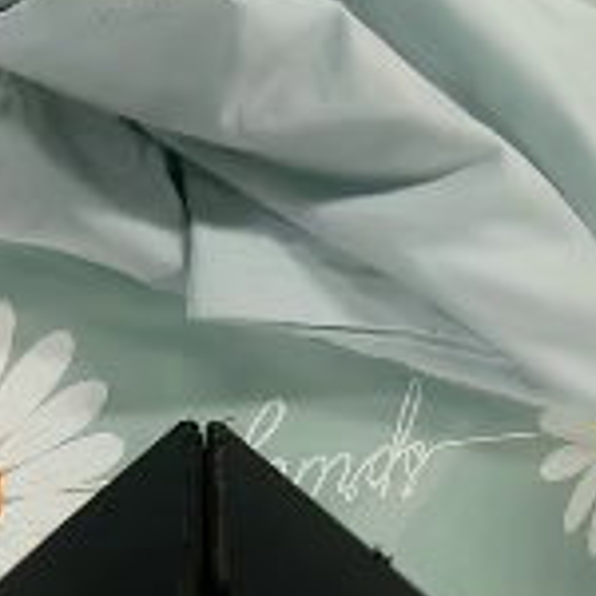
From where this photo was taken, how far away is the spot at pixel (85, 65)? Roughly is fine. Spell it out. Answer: twenty-four centimetres
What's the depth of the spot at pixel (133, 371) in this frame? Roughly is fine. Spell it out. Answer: thirty-one centimetres
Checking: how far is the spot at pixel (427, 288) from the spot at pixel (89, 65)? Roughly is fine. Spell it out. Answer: fifteen centimetres
